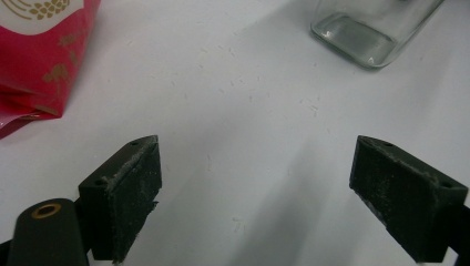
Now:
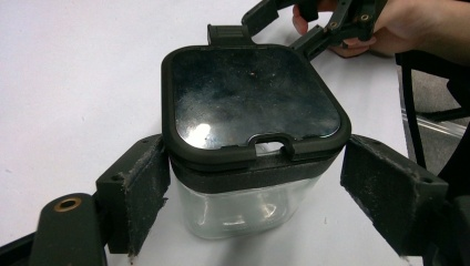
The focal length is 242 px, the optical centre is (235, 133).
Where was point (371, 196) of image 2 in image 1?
on the gripper
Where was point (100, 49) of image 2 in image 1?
out of view
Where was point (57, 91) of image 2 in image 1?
out of view
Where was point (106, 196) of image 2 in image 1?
on the gripper
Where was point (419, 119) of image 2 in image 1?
out of view
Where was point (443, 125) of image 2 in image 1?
out of view
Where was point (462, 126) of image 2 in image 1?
out of view
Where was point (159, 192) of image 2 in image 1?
on the gripper
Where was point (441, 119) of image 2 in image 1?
out of view
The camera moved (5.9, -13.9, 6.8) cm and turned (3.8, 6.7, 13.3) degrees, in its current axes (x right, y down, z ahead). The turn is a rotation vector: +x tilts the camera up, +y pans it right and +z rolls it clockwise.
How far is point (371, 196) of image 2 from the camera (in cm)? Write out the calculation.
Match in image 1: it moves with the camera, so can't triangulate
Depth by eye ≈ 8.2 cm
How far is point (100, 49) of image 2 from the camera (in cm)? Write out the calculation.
Match in image 1: out of view, so can't triangulate
Depth by eye ≈ 26.3 cm
